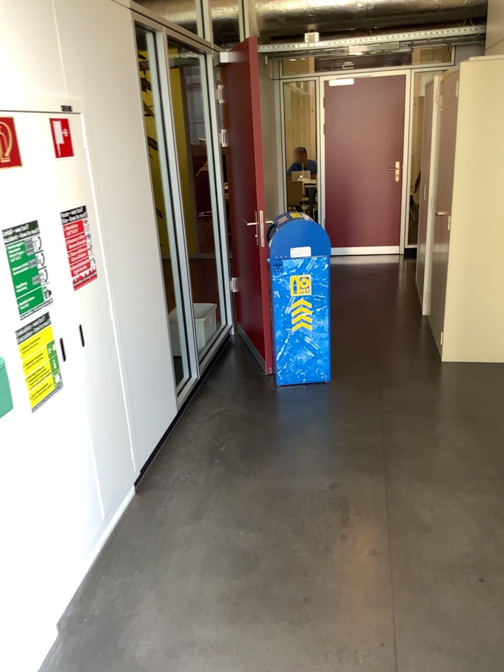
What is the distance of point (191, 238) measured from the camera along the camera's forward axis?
425 cm

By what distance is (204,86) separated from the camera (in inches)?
155

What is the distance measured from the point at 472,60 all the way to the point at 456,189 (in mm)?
736

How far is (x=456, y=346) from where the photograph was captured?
12.4 ft

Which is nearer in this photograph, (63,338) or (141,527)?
(63,338)

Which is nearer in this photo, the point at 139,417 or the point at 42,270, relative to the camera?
the point at 42,270

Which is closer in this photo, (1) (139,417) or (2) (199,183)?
(1) (139,417)

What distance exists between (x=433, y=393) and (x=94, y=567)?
2.18 metres

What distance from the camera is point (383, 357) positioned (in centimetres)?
399

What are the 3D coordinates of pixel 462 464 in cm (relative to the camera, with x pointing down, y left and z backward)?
(65, -102, -268)

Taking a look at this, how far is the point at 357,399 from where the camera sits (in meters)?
3.42

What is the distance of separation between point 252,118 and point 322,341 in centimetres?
144

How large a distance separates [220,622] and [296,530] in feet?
1.76

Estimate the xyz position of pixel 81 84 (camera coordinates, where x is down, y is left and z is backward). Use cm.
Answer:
(-92, 64, -209)

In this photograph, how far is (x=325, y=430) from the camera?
3.09 m

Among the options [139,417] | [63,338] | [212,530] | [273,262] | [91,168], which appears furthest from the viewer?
[273,262]

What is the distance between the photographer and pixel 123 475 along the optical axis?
8.31 ft

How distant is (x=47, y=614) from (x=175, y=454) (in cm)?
118

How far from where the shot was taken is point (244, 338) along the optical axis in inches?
172

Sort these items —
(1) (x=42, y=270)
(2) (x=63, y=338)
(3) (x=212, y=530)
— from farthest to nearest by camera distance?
(3) (x=212, y=530) > (2) (x=63, y=338) > (1) (x=42, y=270)

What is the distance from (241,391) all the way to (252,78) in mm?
1920

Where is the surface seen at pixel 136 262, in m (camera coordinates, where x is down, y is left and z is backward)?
(-0.32, 0.55, -2.68)

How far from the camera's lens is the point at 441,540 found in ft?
7.25
